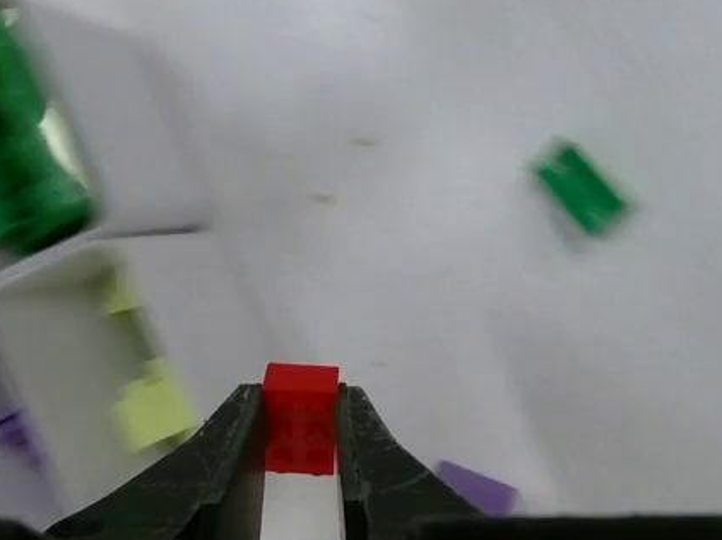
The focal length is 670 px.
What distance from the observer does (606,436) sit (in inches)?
9.44

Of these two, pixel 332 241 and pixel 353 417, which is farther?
pixel 332 241

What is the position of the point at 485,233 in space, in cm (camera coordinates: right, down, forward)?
(4.4, -1.3, 24.5)

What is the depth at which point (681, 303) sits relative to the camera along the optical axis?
0.227 m

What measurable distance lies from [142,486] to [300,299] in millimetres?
189

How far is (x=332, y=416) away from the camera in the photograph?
0.394 ft

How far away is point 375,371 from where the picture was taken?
0.265m

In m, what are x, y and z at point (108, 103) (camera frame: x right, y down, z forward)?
(-0.099, -0.065, 0.264)

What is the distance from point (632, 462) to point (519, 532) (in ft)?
0.755

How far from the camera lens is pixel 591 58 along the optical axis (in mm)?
227

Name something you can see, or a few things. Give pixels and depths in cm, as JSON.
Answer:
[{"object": "small red lego", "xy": [301, 414], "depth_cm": 13.3}]

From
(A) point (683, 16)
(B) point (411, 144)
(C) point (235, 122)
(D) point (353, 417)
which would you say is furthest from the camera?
(C) point (235, 122)

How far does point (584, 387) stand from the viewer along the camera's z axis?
240mm

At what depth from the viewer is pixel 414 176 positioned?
25.0 centimetres

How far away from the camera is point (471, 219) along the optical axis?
24.5cm

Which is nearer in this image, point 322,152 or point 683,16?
point 683,16

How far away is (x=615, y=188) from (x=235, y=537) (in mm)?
195

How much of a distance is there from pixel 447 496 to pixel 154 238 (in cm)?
20.2
